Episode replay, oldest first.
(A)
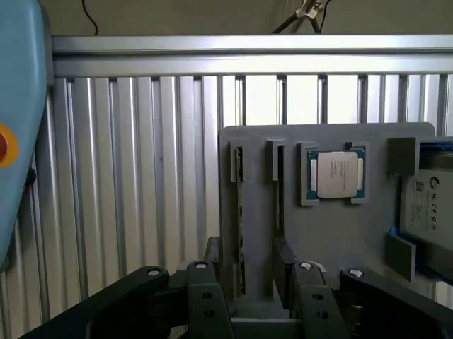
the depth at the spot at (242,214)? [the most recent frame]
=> About 26.4 cm
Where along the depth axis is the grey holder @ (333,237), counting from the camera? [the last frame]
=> About 27.2 cm
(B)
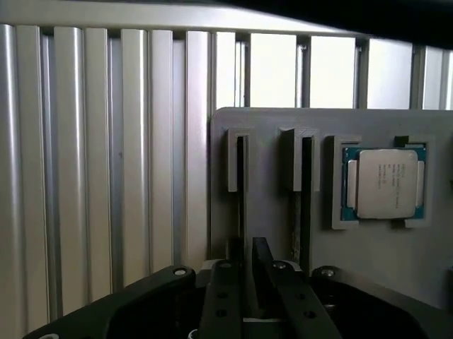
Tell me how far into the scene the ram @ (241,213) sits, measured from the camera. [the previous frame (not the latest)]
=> About 26.2 cm
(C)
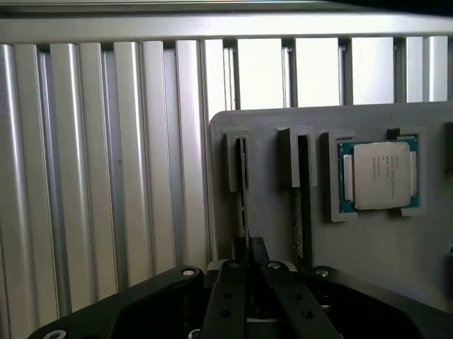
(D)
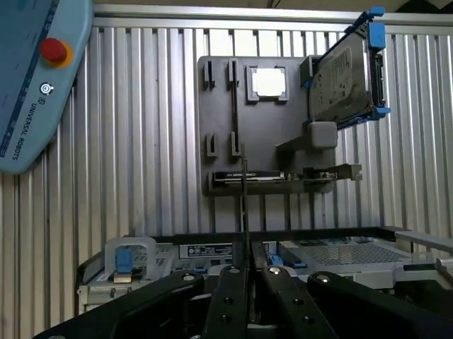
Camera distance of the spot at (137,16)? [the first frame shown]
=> About 109.2 cm
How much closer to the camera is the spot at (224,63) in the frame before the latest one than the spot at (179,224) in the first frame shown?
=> 9.2 cm
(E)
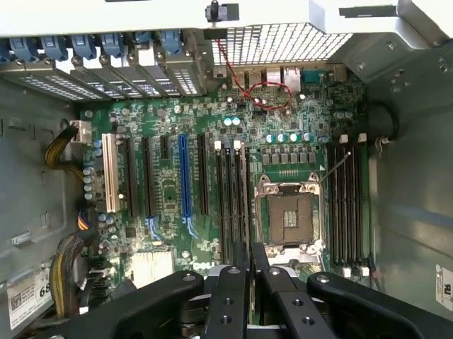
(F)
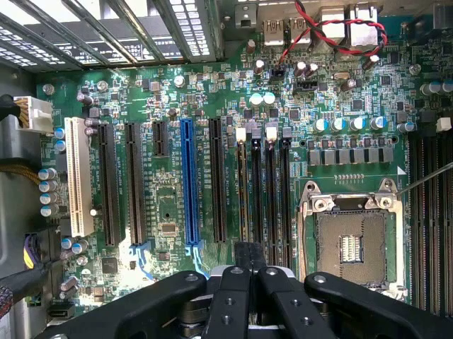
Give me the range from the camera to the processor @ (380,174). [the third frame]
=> About 17.2 cm
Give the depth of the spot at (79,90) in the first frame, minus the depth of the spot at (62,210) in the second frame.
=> 8.8 cm
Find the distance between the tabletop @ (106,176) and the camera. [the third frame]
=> About 18.4 cm
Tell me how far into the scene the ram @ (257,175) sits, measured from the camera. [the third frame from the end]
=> About 35.5 cm
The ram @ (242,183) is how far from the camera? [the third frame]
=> About 15.9 cm
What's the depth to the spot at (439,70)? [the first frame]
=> About 27.2 cm
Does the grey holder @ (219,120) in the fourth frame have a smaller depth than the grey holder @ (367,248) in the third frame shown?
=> No
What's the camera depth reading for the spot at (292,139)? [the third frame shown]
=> About 15.9 cm
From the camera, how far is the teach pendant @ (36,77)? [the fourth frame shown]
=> About 36.8 cm
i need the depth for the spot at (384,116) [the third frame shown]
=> About 18.5 cm
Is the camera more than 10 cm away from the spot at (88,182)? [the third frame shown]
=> Yes
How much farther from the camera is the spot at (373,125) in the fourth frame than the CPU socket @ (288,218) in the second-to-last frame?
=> 15.0 cm
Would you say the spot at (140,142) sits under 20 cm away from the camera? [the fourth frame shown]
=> No
